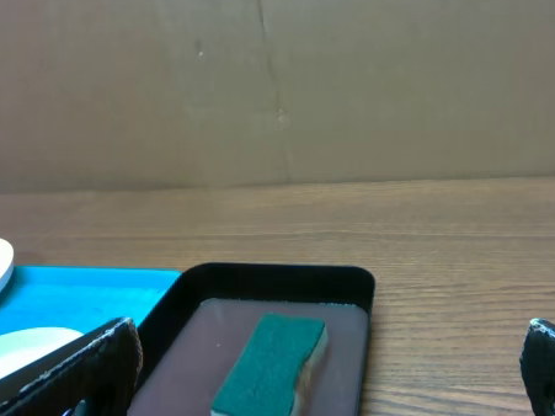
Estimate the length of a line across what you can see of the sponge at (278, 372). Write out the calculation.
Real size ~ 5.4 cm
Edges: (240, 358), (309, 384)
Apparent size = sqrt((309 - 240)**2 + (384 - 358)**2) = 74 px
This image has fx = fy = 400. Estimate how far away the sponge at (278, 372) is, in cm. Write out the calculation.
Distance = focal length * real size / apparent size = 400 * 5.4 / 74 = 29.2 cm
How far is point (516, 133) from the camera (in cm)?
56.2
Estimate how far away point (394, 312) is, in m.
0.36
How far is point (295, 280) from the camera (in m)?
0.38
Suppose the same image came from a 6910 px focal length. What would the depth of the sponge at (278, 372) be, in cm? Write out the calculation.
Distance = focal length * real size / apparent size = 6910 * 5.4 / 74 = 504.2 cm
